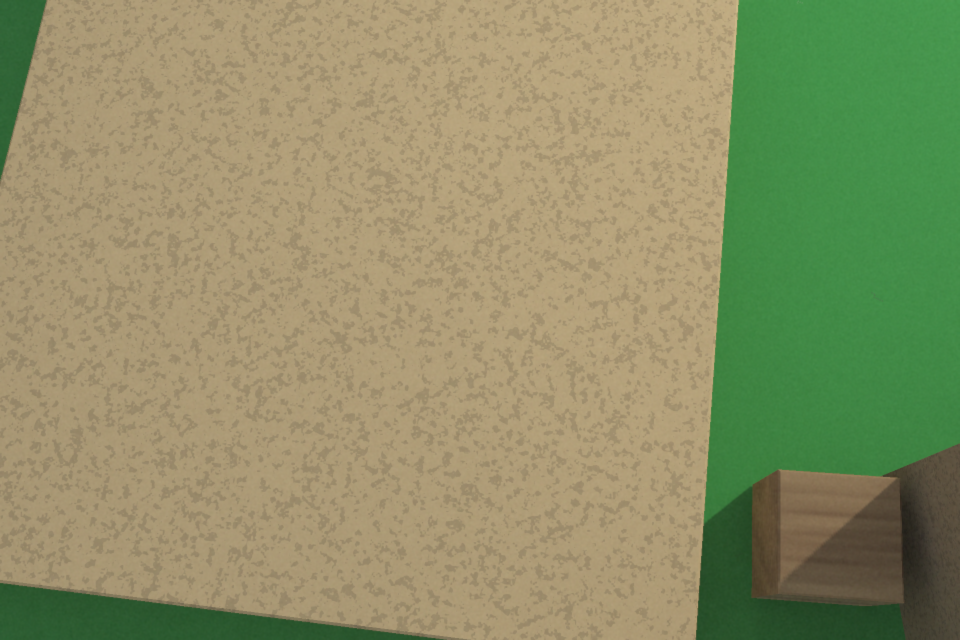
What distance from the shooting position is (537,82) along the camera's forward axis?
35.1 centimetres

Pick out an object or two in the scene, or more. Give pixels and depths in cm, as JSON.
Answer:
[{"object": "block", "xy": [827, 538], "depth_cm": 31.9}]

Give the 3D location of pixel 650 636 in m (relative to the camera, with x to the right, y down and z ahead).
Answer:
(0.047, 0.087, 0.305)

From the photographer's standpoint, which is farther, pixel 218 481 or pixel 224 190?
pixel 224 190

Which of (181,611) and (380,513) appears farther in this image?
(181,611)

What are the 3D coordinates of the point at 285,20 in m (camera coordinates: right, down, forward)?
(-0.063, -0.096, 0.359)

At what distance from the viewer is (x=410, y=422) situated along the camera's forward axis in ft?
1.057

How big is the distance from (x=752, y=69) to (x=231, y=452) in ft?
0.741

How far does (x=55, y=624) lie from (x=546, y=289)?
0.186 meters

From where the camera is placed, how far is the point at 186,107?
13.81 inches

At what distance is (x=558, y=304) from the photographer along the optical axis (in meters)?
0.331

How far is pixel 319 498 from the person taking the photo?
1.039 feet

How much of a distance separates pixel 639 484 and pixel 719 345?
76 millimetres

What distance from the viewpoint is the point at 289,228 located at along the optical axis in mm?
339

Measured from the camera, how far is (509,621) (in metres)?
0.307

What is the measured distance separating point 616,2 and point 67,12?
0.177 m

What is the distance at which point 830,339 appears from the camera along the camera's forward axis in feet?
1.220

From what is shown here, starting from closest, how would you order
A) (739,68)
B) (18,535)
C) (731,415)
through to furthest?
(18,535), (731,415), (739,68)
